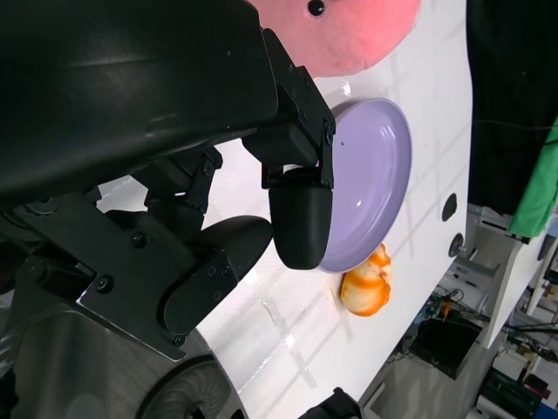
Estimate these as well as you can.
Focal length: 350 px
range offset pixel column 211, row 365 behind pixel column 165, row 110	1257mm.
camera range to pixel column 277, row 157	133mm.
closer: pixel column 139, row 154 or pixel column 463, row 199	Pixel column 139, row 154.
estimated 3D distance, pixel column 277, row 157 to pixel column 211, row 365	1373mm.
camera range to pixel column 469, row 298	2339mm.
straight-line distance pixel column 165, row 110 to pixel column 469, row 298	2684mm.
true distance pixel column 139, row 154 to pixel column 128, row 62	17mm.
